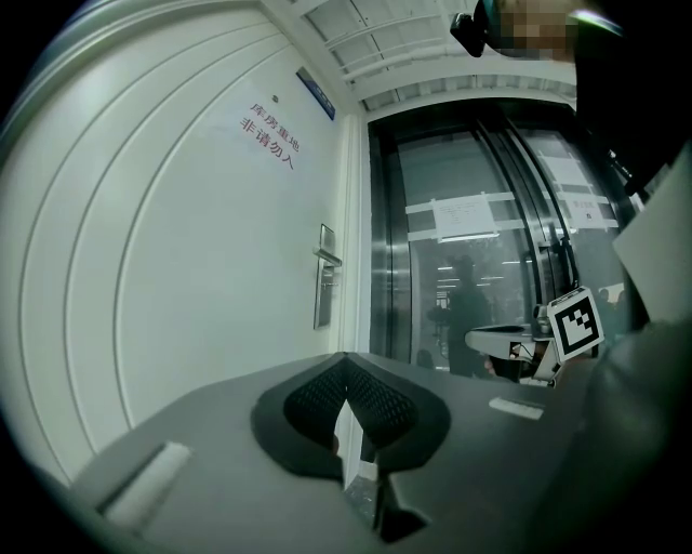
Relative to the camera, pixel (229, 281) sits at a depth of 25.9 centimeters.
Relative to the camera, pixel (274, 269) sits at a depth of 34.9 centimeters.
Relative to the camera, pixel (411, 143) sits at a depth of 97.8 centimeters.
Relative to the camera, pixel (426, 182) sits at a depth of 87.7 centimeters.
Relative to the camera, pixel (238, 175) sits at a depth of 26.5 centimeters.
Relative to the camera, pixel (201, 280) sits at a depth of 21.5 centimeters.
The straight-line distance between pixel (411, 143) and pixel (274, 269) is 133.0 centimeters.
In camera coordinates, pixel (452, 198) has a depth of 78.4 centimeters.
